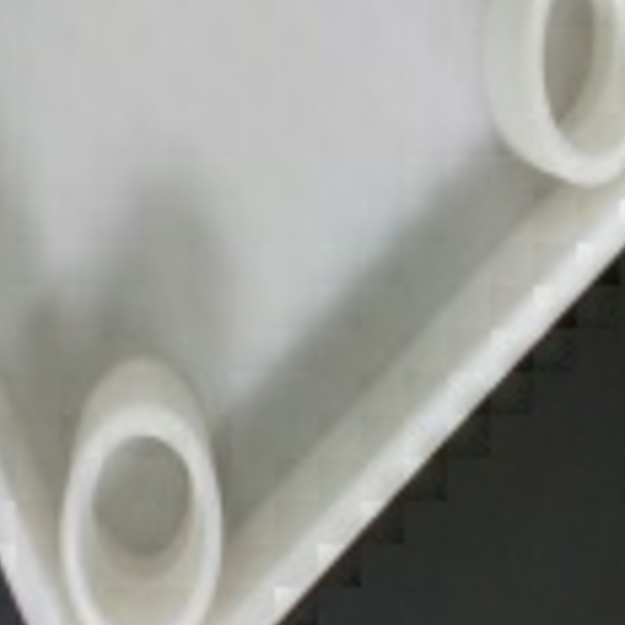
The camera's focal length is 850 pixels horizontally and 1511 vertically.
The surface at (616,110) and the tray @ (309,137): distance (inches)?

~2.8 inches

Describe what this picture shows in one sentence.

A blurry close-up shows the corner of a pale, off-white object with a raised rim and hollow posts, set against a dark background.

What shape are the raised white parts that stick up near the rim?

They are hollow round tubes that look oval from this angle.

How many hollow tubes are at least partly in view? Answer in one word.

Two

